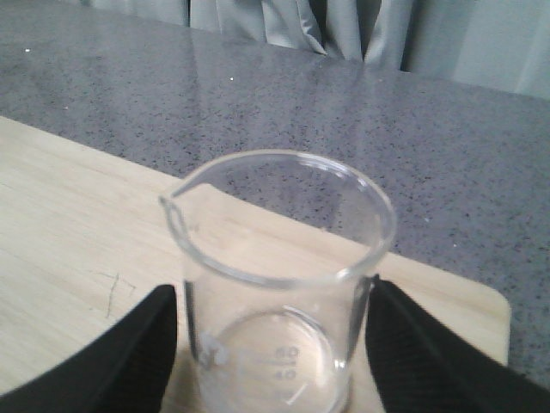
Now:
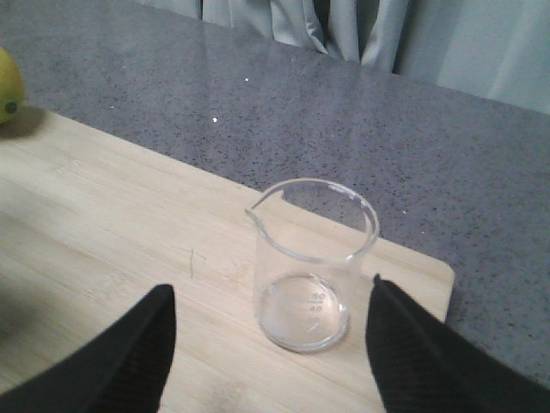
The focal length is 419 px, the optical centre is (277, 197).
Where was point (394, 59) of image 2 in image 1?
[402, 57]
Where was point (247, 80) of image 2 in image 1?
[232, 79]
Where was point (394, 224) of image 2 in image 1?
[413, 236]
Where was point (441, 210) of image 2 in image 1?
[475, 216]
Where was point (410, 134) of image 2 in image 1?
[426, 130]
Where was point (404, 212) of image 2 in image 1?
[426, 219]
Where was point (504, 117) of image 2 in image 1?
[538, 111]
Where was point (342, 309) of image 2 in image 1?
[339, 365]
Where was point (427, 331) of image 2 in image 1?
on the gripper
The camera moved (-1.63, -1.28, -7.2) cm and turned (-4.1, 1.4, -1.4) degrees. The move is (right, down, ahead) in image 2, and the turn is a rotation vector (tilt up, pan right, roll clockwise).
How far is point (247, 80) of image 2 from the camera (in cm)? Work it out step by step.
Match in image 1: (232, 79)
Lens distortion: small
Without the rotation = (232, 79) rotated by (4.1, -1.4, 1.4) degrees = (224, 44)
Parallax in y = 44 - 80 = -36 px
Pixels from centre = 44 - 197 = -153 px
Depth = (focal length × move down - pixels from centre × move ahead) / parallax = (419 × (-1.28) - (-153) × (-7.2)) / (-36) = (-536.32 - 1101.6) / (-36) = -1637.92 / (-36) = 45.5 cm
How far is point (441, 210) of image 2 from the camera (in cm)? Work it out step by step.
Match in image 1: (475, 216)
Lens distortion: small
Without the rotation = (475, 216) rotated by (4.1, -1.4, 1.4) degrees = (462, 191)
Parallax in x = 462 - 441 = 21 px
Pixels from centre = 462 - 277 = 185 px
Depth = (focal length × move right - pixels from centre × move ahead) / parallax = (419 × (-1.63) - 185 × (-7.2)) / 21 = (-682.97 - (-1332)) / 21 = 649.03 / 21 = 30.9 cm
